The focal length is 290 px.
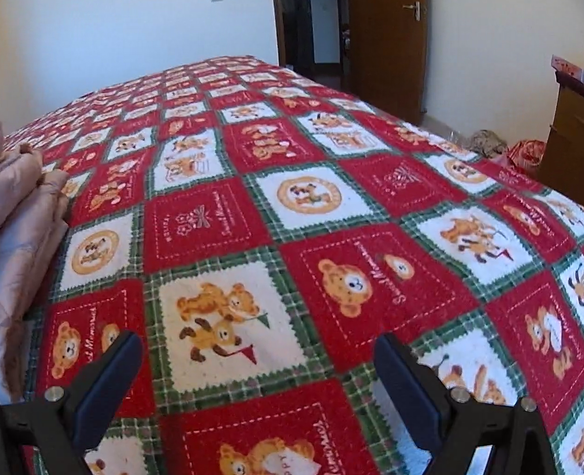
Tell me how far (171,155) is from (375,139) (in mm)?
232

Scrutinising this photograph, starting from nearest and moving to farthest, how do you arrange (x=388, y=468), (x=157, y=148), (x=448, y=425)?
(x=448, y=425)
(x=388, y=468)
(x=157, y=148)

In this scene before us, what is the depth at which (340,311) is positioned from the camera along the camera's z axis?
147 millimetres

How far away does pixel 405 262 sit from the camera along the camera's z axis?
17.0 centimetres

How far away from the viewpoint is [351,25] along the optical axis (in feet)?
6.458

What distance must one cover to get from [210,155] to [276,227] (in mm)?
137

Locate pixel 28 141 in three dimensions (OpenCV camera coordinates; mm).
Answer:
(-741, -300, 518)

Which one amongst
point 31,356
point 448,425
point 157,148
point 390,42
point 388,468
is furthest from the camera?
point 390,42

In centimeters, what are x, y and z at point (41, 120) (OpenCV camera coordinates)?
(-100.8, -51.7, 75.6)

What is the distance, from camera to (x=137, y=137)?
359 millimetres

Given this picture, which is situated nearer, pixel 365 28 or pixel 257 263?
pixel 257 263

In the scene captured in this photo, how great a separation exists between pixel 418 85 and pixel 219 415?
7.034 feet

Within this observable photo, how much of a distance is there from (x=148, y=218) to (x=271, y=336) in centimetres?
14.5

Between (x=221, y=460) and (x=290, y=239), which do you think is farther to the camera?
(x=290, y=239)

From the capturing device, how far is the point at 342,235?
18.9 centimetres

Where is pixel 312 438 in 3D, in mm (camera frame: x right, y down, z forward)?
(12, 85, 100)

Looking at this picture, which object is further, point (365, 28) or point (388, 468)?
point (365, 28)

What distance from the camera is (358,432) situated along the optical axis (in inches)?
3.96

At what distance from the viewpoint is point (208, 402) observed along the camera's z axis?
111mm

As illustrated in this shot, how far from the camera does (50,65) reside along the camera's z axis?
1142 millimetres

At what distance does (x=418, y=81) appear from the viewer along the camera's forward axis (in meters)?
1.637

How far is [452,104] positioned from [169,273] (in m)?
1.962

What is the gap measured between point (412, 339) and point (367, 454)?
6.2 cm
